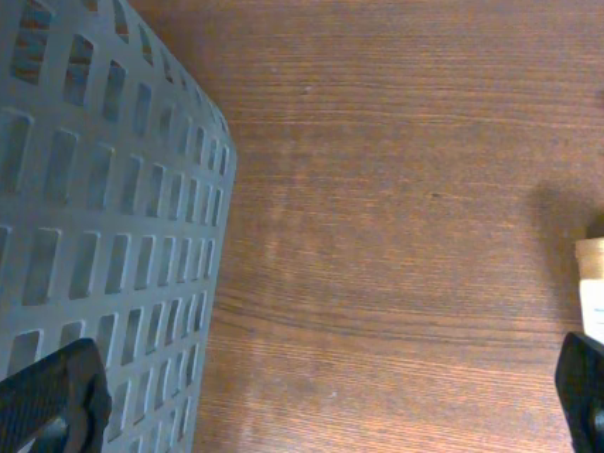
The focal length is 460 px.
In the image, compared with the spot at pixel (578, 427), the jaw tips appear higher.
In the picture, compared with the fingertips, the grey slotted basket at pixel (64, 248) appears higher.
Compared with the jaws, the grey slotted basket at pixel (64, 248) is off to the left.
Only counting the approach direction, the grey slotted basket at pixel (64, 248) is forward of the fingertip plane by 8 cm.
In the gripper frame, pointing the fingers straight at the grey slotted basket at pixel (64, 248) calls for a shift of 10 cm left and 2 cm down.
